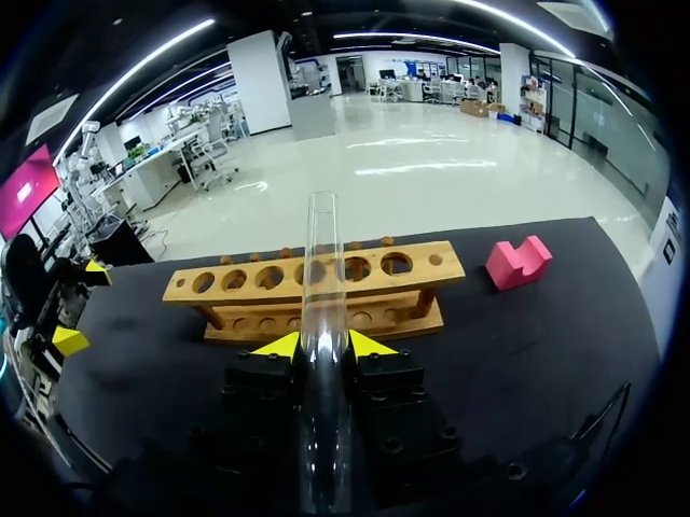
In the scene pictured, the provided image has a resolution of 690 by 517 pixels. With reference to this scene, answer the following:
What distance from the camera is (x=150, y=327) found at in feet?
0.735

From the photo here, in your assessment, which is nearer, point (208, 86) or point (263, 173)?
point (263, 173)

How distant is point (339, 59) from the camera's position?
4.660 m

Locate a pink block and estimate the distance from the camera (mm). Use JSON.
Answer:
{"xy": [518, 262], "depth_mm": 182}

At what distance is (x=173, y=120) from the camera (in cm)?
298.9

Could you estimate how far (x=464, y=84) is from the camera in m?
4.169

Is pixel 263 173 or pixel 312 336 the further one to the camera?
pixel 263 173

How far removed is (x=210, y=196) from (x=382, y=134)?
2.580 meters

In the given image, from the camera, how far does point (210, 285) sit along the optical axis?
0.172 metres

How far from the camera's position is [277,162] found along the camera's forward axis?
2.809 meters

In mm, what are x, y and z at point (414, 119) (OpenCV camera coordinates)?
(1609, -2547, 3656)

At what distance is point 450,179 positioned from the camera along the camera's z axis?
196.0 centimetres

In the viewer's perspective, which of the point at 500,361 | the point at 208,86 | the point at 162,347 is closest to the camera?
the point at 500,361

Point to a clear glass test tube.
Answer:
[321, 270]

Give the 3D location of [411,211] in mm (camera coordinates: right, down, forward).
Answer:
(615, -301, 1659)

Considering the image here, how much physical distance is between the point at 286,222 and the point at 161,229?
64.15 inches

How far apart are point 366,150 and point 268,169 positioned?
1248 mm

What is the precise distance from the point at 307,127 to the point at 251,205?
1.956 metres

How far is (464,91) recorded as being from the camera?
14.054 feet
